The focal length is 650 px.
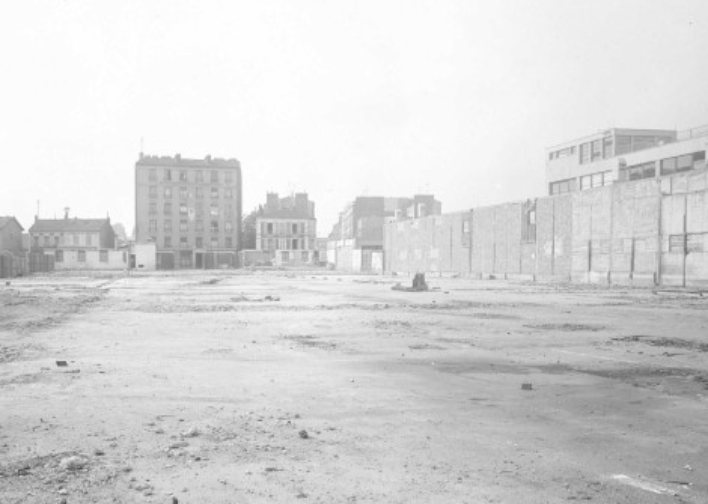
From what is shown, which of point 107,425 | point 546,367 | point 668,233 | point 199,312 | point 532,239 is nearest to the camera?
point 107,425

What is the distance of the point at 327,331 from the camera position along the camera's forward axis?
1538cm

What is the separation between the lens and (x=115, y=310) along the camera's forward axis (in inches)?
837

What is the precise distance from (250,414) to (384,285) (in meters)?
38.2

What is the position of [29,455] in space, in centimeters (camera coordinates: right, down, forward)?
(-269, 169, 511)

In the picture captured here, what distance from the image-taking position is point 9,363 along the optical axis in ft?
32.5

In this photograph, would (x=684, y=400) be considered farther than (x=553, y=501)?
Yes

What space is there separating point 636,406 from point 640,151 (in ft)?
212

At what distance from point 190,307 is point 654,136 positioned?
65.3 metres

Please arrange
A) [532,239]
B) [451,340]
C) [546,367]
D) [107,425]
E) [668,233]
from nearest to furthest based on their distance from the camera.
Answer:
[107,425]
[546,367]
[451,340]
[668,233]
[532,239]

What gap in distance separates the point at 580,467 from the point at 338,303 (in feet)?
67.4

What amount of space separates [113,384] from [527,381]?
5662 mm

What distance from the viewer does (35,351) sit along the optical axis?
1128 centimetres

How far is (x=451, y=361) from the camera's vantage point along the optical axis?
1088 cm

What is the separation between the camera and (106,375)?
8913 mm

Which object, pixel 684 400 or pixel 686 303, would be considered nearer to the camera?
pixel 684 400

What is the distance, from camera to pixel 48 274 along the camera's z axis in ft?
248

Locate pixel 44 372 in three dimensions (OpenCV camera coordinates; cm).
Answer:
(-451, 176, 904)

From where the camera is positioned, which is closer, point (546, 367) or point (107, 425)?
point (107, 425)

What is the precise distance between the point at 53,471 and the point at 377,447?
2679 millimetres

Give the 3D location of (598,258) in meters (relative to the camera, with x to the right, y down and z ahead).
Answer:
(17.85, 0.52, 49.16)

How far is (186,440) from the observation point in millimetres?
5703

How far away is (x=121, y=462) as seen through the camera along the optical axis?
4.99 meters
